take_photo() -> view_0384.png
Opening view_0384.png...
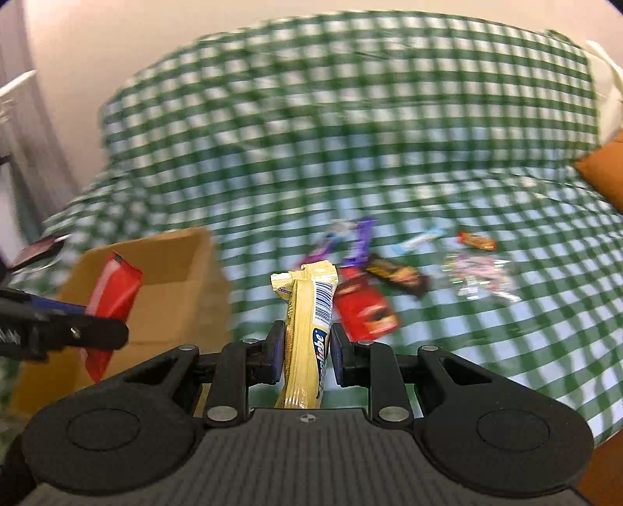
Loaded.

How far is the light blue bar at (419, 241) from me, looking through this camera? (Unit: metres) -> 0.507
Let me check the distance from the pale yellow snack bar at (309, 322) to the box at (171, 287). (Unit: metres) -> 0.427
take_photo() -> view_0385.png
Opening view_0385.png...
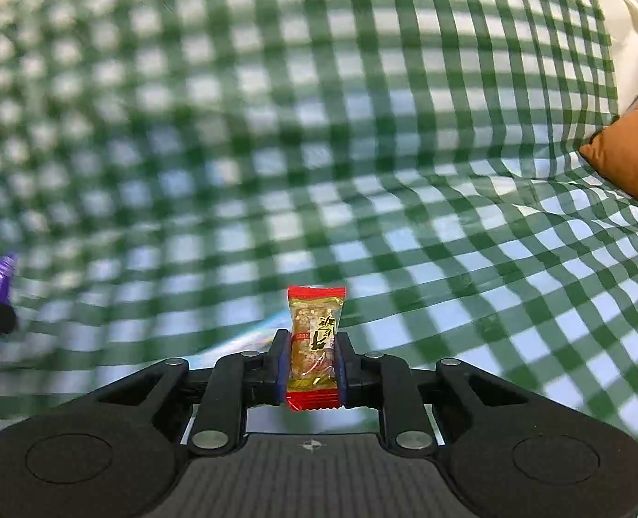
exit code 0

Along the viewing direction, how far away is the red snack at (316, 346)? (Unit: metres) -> 0.138
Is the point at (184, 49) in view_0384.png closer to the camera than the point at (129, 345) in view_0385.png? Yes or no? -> No
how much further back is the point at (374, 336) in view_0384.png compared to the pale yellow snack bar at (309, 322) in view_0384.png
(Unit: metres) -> 0.249
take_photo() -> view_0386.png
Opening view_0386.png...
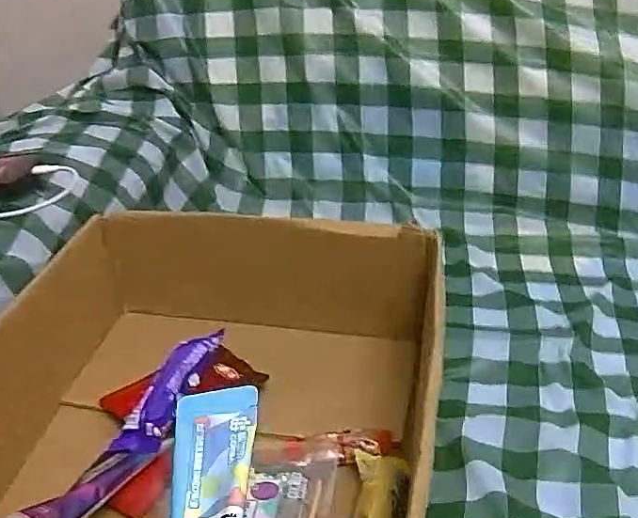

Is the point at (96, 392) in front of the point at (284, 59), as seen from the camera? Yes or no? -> Yes
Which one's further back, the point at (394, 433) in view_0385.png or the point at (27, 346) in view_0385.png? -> point at (27, 346) in view_0385.png
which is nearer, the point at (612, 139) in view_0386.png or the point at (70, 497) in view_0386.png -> point at (70, 497) in view_0386.png
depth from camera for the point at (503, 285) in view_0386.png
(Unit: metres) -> 0.700
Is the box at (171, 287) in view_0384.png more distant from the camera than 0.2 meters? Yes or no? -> Yes
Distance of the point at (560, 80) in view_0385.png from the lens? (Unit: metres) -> 0.427
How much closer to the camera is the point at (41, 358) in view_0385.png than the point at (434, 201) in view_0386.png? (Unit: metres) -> 0.546
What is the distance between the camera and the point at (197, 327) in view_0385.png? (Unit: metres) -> 0.297
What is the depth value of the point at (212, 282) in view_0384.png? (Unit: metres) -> 0.397
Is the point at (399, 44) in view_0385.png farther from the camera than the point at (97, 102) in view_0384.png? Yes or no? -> No
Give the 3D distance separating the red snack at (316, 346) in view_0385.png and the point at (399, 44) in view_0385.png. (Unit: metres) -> 0.416
